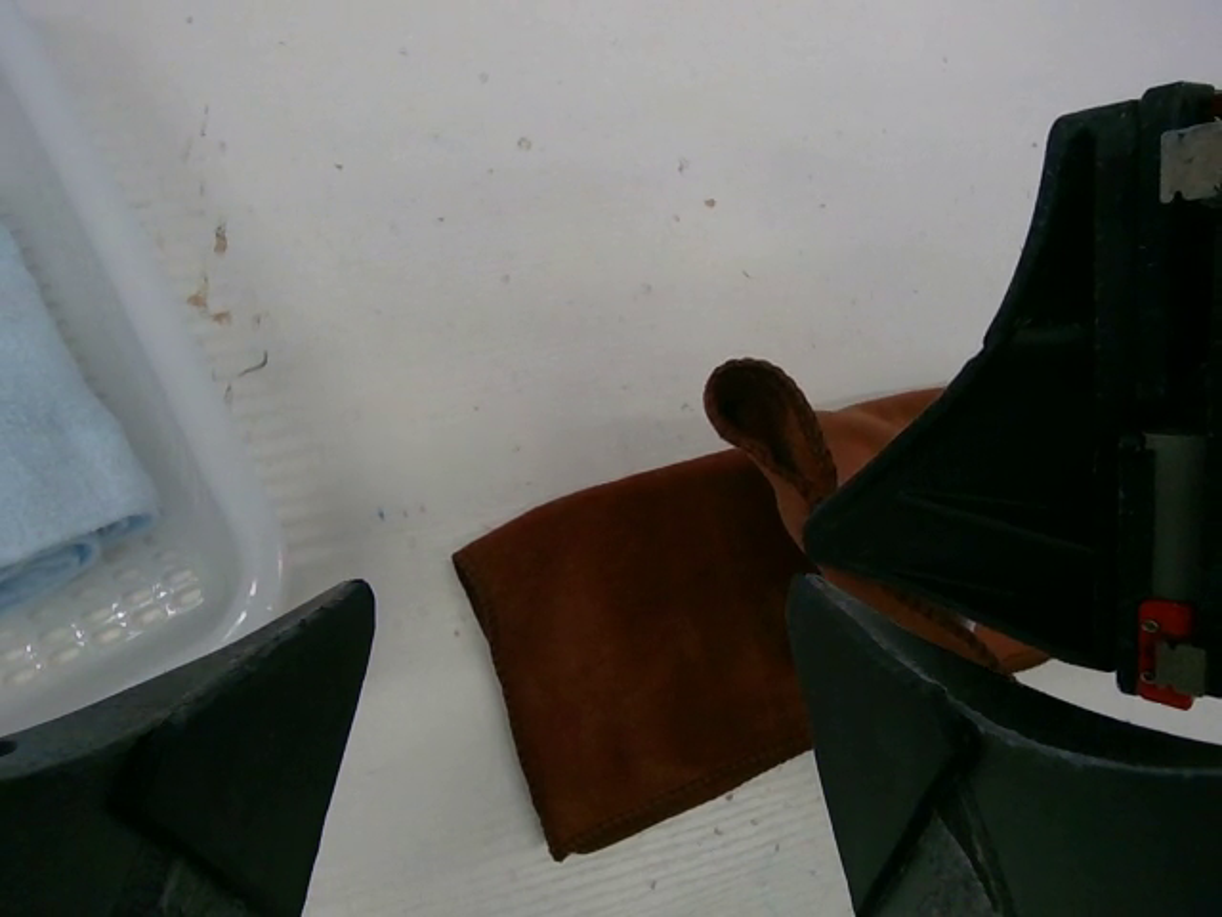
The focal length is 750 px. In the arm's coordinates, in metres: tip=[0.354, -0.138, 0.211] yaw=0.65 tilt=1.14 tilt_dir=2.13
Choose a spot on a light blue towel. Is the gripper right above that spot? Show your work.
Light blue towel: at (79, 491)
Going straight down, the gripper lands at: (512, 638)
Gap right in the picture ≈ -0.157 m
Gap up in the picture ≈ 0.045 m
Picture right, in the arm's axes = (cos(yaw), sin(yaw)) = (cos(0.65), sin(0.65)) = (0.796, 0.605)
Picture up, in the arm's axes = (-sin(yaw), cos(yaw)) = (-0.605, 0.796)
Move = gap right × picture right + gap up × picture up = -0.157 × (0.796, 0.605) + 0.045 × (-0.605, 0.796) = (-0.152, -0.059) m
New position = tip + move = (0.354, -0.138) + (-0.152, -0.059) = (0.202, -0.197) m
Distance to move = √((-0.152)² + (-0.059)²) = 0.163 m
Lined up (within 0.02 m)? 0.163 ≥ 0.02, so no
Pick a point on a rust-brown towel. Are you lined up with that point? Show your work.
Rust-brown towel: at (631, 600)
Going straight down, the gripper lands at: (512, 638)
Gap right in the picture ≈ 0.053 m
Gap up in the picture ≈ 0.018 m
Picture right, in the arm's axes = (cos(yaw), sin(yaw)) = (cos(0.65), sin(0.65)) = (0.796, 0.605)
Picture up, in the arm's axes = (-sin(yaw), cos(yaw)) = (-0.605, 0.796)
Move = gap right × picture right + gap up × picture up = 0.053 × (0.796, 0.605) + 0.018 × (-0.605, 0.796) = (0.031, 0.046) m
New position = tip + move = (0.354, -0.138) + (0.031, 0.046) = (0.385, -0.092) m
Distance to move = √(0.031² + 0.046²) = 0.055 m
Lined up (within 0.02 m)? 0.055 ≥ 0.02, so no
